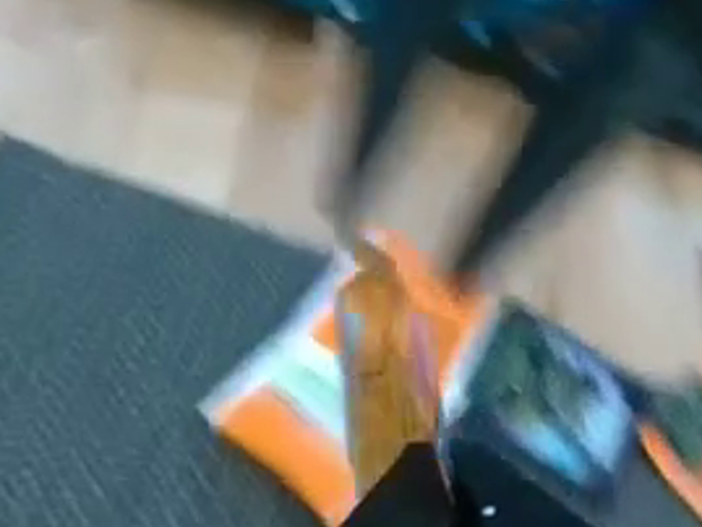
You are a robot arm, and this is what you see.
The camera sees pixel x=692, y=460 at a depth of 35.1 centimeters.
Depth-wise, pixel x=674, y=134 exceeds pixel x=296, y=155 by 9.4 centimeters.
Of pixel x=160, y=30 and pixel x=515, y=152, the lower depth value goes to pixel x=515, y=152.
